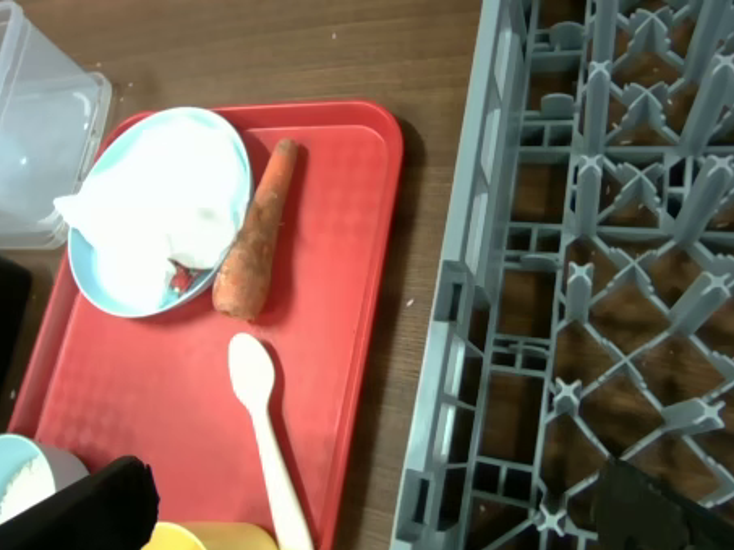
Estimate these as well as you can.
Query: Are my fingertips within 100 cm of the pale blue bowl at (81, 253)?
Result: Yes.
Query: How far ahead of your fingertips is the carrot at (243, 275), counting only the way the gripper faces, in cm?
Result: 26.5 cm.
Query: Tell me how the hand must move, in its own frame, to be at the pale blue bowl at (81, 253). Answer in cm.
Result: Left: 25.2 cm / down: 8.7 cm / forward: 35.1 cm.
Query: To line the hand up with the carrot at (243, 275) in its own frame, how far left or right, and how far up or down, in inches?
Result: Left: 3.5 in / down: 2.8 in.
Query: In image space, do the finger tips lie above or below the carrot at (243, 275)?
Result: Below.
